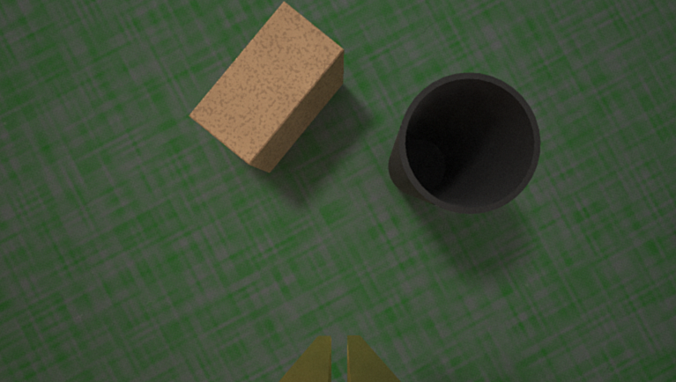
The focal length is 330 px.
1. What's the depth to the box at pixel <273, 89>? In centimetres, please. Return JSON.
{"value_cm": 20.4}
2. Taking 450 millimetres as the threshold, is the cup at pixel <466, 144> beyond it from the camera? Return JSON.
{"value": false}
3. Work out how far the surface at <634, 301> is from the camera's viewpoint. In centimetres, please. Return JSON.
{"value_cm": 25.6}
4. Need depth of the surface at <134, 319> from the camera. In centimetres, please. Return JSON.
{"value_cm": 26.0}
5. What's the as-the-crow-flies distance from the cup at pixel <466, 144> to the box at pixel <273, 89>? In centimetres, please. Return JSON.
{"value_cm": 13.0}
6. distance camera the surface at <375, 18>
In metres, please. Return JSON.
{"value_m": 0.266}
